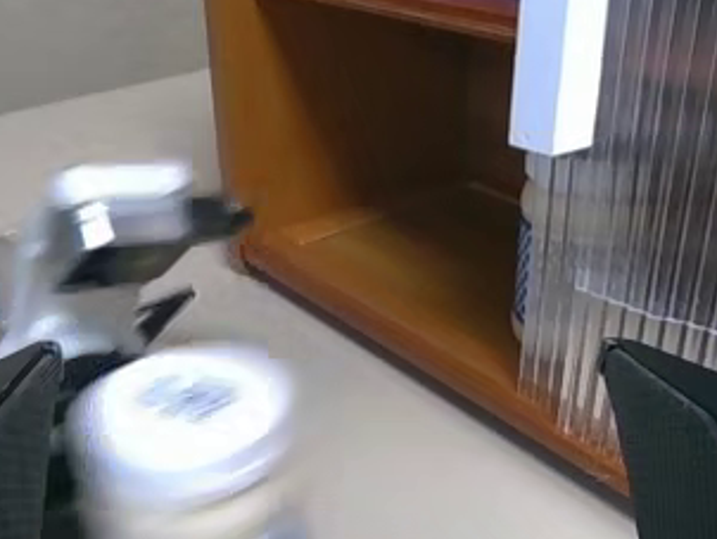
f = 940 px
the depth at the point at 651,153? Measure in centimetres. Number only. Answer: 29.7
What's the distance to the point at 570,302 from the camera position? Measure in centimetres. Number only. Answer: 33.9
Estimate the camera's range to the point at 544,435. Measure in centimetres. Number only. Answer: 36.3
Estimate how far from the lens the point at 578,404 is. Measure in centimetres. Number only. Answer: 35.3
